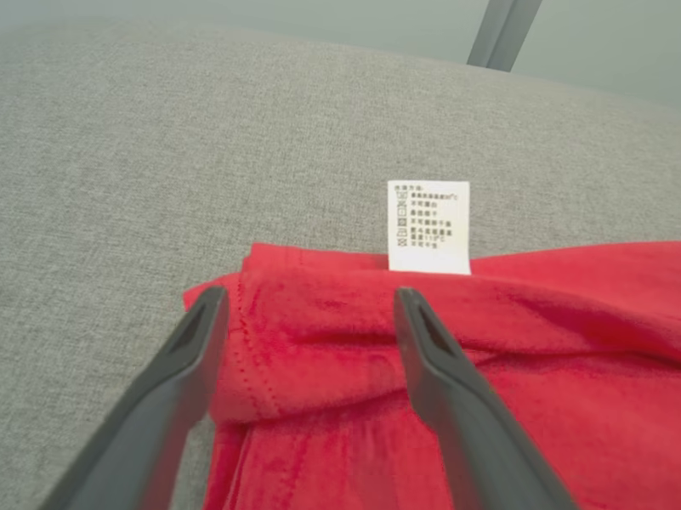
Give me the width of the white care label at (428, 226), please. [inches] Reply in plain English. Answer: Just about 1.0 inches.
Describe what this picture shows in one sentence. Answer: A piece of red fabric with a white printed label lies on a grey textured surface, with two blurry gripper fingers in the foreground.
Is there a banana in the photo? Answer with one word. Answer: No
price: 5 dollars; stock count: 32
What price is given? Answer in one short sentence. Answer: The price is 5 dollars.
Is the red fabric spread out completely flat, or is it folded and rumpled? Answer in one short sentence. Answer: The red fabric is folded and rumpled.
